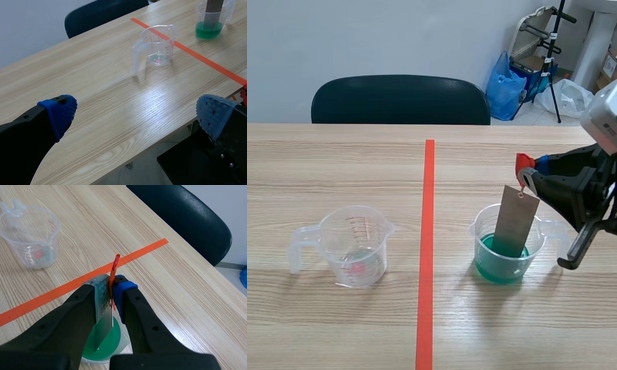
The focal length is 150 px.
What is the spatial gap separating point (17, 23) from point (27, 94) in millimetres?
492

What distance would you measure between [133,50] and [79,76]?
0.634 ft

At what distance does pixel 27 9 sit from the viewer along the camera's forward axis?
30.50 inches

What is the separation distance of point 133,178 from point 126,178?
4.0cm

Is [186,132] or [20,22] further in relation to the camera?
[186,132]

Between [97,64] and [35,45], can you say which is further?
[35,45]

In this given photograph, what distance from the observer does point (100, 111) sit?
375mm

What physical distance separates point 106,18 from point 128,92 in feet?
1.636

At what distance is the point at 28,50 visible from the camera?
810 millimetres

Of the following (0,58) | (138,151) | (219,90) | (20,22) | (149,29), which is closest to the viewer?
(138,151)

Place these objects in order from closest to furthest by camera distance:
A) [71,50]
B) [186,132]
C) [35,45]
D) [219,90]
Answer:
[219,90], [71,50], [35,45], [186,132]

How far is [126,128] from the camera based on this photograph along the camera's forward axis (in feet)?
1.092

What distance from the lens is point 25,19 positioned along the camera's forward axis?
0.771 m

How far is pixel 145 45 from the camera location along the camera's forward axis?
0.388 metres

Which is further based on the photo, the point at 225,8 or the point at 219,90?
the point at 225,8

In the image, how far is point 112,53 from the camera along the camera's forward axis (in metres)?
0.527

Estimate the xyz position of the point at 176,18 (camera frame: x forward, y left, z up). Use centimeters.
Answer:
(60.7, -20.8, 31.2)

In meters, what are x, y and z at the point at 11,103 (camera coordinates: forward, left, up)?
(0.455, 0.344, -0.023)

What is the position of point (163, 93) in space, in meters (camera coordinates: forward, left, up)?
(0.375, -0.095, 0.005)

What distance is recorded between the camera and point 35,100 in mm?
444

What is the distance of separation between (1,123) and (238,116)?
522 millimetres

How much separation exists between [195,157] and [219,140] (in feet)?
1.513

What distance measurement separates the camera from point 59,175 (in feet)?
0.965
